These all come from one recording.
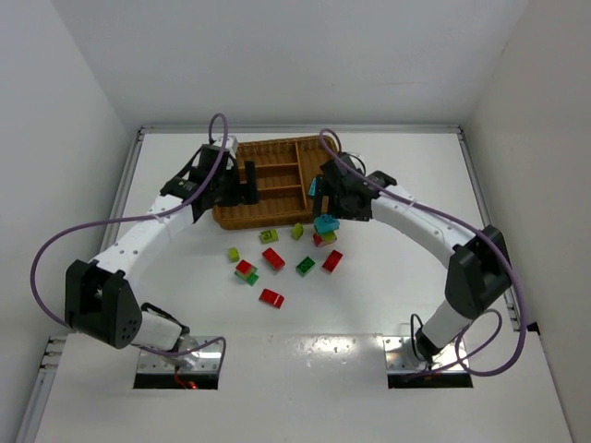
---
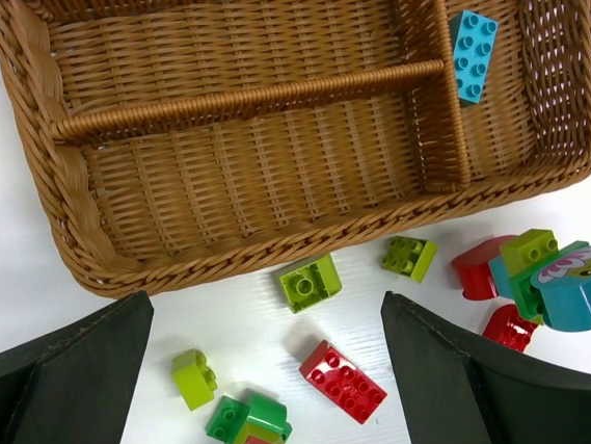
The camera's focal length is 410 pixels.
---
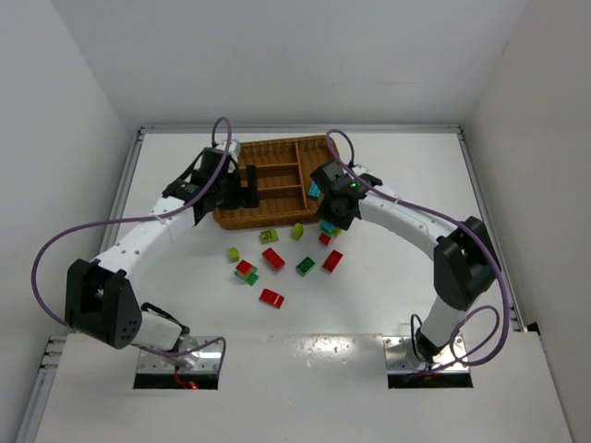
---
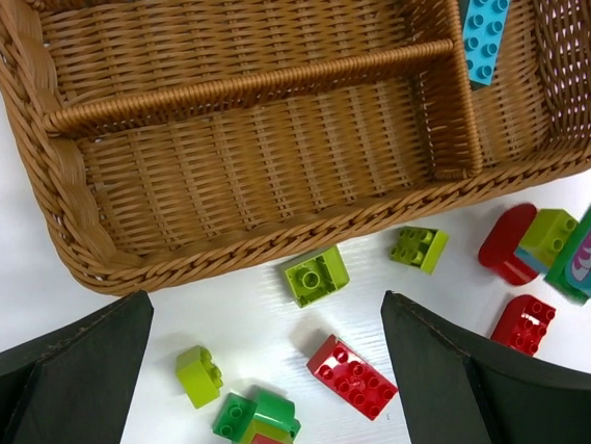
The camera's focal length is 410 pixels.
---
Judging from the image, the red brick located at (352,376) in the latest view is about 6.7 cm long.
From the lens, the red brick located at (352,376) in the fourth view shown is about 29.8 cm away.
